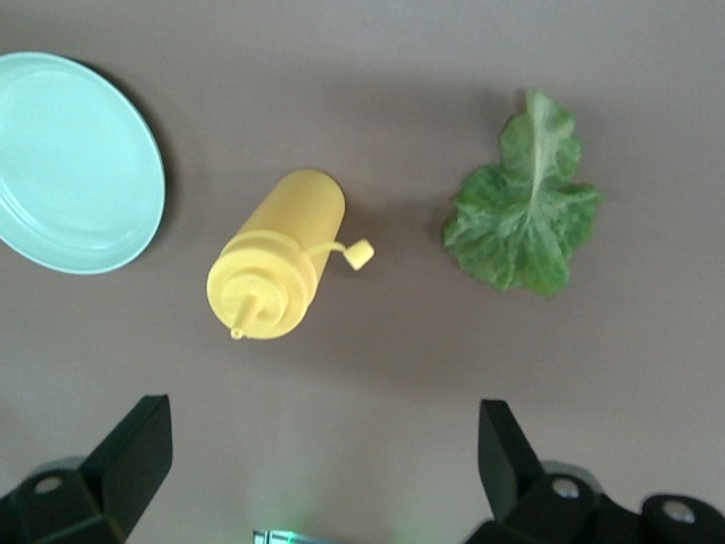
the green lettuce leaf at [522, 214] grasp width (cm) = 11
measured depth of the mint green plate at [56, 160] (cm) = 47
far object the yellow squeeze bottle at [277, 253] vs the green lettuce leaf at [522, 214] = green lettuce leaf
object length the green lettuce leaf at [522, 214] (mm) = 153
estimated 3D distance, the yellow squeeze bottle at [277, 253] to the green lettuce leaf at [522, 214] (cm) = 21
